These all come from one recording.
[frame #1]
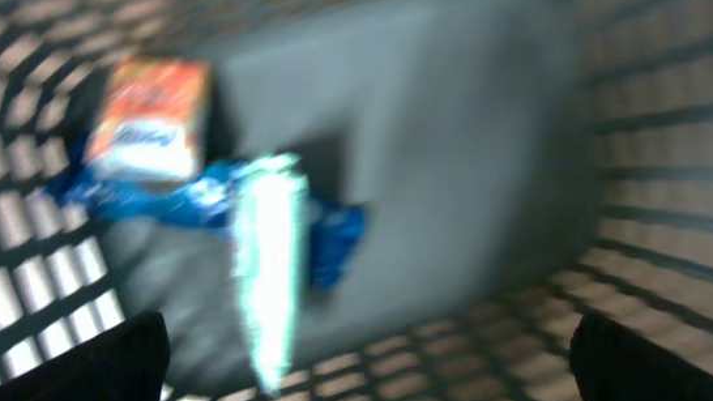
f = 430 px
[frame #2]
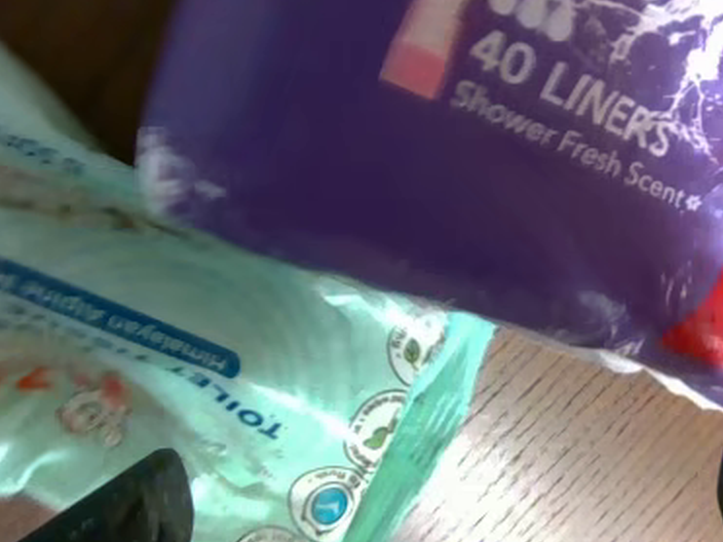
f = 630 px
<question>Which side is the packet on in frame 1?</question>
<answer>left</answer>
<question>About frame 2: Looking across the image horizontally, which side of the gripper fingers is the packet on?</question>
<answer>right</answer>
